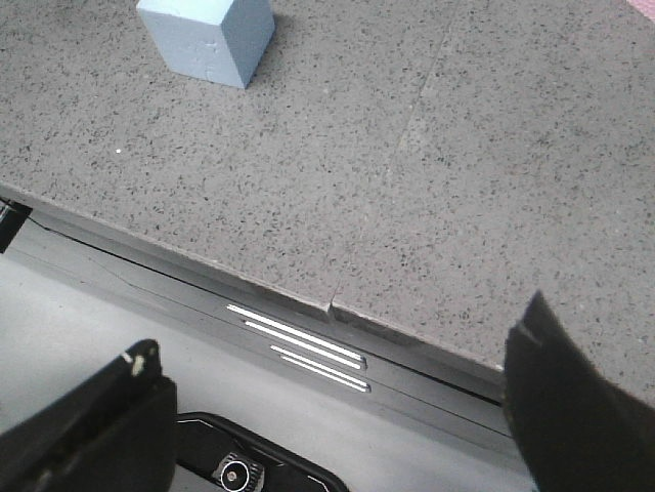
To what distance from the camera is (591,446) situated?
0.080m

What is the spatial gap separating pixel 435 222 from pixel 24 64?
0.329 m

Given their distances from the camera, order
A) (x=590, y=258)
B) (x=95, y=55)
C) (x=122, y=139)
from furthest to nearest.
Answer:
(x=95, y=55), (x=122, y=139), (x=590, y=258)

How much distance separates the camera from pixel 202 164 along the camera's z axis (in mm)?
335

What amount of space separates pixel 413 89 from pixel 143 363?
0.943 feet

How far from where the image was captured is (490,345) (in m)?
0.272

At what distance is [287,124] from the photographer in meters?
0.341

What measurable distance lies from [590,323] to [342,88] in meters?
0.211

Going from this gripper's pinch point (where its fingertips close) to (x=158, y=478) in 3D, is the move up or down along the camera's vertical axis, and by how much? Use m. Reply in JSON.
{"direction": "down", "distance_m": 0.020}

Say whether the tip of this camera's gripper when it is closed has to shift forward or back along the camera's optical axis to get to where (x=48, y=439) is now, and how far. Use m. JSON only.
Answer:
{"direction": "back", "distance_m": 0.041}

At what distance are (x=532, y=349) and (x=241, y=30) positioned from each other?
288 millimetres

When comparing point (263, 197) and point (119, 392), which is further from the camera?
point (263, 197)

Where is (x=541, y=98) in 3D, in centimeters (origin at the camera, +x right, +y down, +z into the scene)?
(14.1, -8.8, 33.0)

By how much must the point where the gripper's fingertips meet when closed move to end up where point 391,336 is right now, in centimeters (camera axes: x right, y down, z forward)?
(3.7, 2.8, 18.0)

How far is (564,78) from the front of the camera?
1.095 ft

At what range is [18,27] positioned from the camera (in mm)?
402

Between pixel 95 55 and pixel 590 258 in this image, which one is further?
pixel 95 55

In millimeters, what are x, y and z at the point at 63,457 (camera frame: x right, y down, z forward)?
(-38, 33, 74)

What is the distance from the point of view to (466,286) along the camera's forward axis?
11.26 inches

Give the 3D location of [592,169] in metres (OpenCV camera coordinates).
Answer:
(0.161, -0.039, 0.306)

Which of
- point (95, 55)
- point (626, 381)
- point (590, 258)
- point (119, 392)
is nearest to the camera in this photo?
point (119, 392)

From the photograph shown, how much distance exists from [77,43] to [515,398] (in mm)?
405

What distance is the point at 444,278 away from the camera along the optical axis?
0.949ft

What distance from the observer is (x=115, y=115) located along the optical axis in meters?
0.358

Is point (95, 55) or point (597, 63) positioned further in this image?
point (95, 55)

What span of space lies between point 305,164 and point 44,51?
0.757 feet

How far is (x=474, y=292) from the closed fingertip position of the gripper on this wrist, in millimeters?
186
